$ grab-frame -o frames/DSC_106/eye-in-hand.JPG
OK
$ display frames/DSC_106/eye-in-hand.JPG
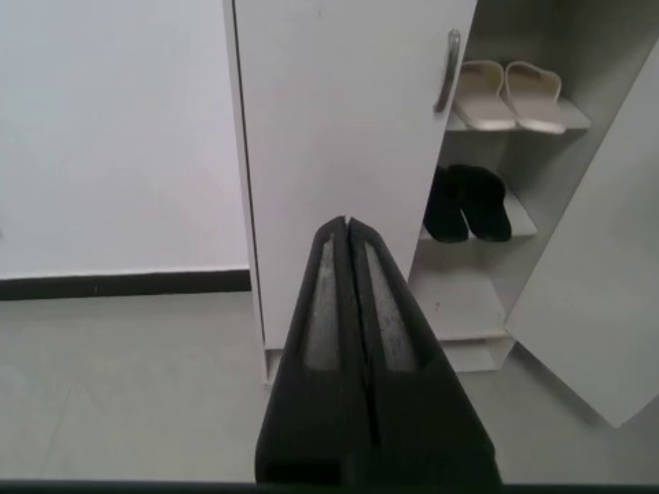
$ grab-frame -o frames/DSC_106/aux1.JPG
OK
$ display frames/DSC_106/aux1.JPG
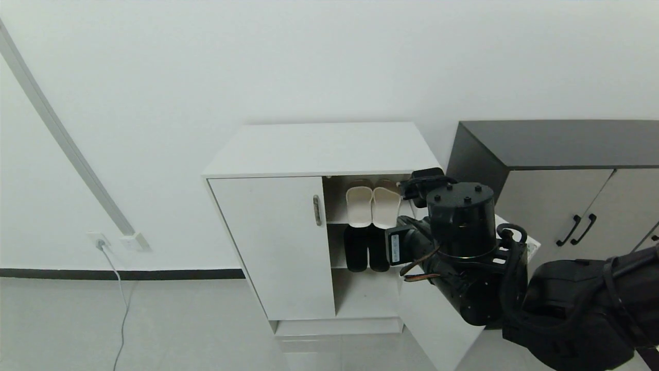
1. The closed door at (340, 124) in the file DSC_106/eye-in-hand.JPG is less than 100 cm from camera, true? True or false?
true
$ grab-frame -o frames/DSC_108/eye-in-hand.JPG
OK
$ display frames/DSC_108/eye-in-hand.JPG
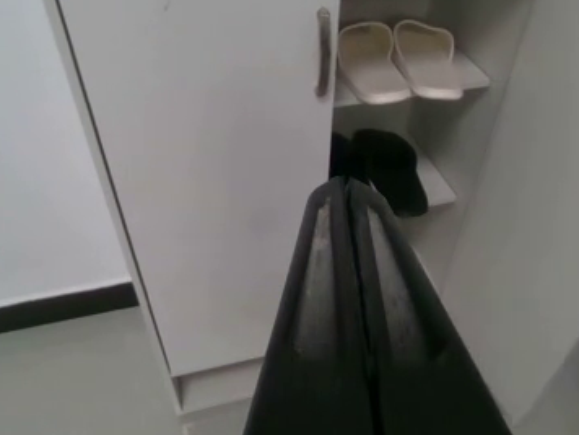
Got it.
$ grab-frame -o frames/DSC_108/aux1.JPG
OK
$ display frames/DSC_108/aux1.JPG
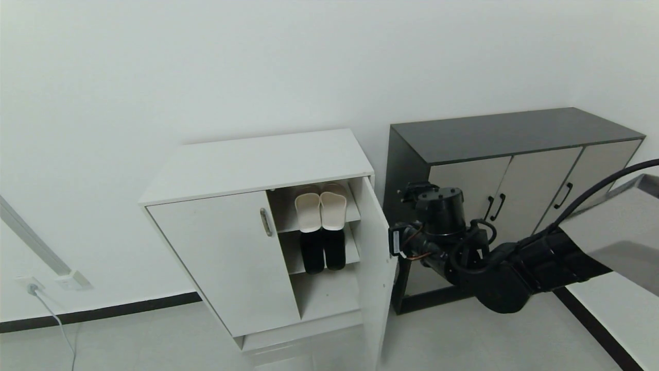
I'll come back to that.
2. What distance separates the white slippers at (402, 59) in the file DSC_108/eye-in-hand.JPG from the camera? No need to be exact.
approximately 64 cm
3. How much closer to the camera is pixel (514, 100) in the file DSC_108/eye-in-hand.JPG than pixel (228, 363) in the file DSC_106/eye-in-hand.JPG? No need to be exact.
29 cm
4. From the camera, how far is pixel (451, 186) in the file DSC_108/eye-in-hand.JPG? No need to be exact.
approximately 79 cm
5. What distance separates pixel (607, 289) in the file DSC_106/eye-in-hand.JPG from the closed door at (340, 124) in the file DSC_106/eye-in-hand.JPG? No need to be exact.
approximately 44 cm
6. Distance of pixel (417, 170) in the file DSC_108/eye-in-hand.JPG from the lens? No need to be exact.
approximately 79 cm
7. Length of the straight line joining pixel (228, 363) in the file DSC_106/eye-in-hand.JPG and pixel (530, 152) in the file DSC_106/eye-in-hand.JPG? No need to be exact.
approximately 67 cm
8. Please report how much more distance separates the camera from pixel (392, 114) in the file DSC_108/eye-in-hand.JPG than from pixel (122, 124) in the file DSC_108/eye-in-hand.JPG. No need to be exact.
approximately 41 cm
